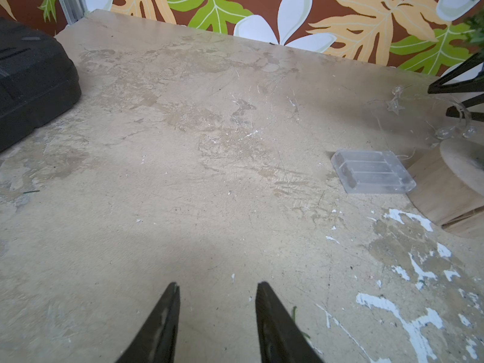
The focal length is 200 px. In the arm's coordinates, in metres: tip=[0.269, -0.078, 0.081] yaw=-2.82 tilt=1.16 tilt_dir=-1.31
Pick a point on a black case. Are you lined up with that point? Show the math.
Black case: pixel (4, 76)
Going straight down, the gripper lands at: (205, 317)
Gap right in the picture ≈ -0.196 m
Gap up in the picture ≈ 0.164 m
Picture right, in the arm's axes = (cos(yaw), sin(yaw)) = (cos(-2.82), sin(-2.82)) = (-0.949, -0.316)
Picture up, in the arm's axes = (-sin(yaw), cos(yaw)) = (0.316, -0.949)
Move = gap right × picture right + gap up × picture up = -0.196 × (-0.949, -0.316) + 0.164 × (0.316, -0.949) = (0.238, -0.094) m
Goal = tip + move = (0.269, -0.078) + (0.238, -0.094) = (0.507, -0.172) m
Distance to move = √(0.238² + (-0.094)²) = 0.256 m
Lined up (within 0.02 m)? 0.256 ≥ 0.02, so no
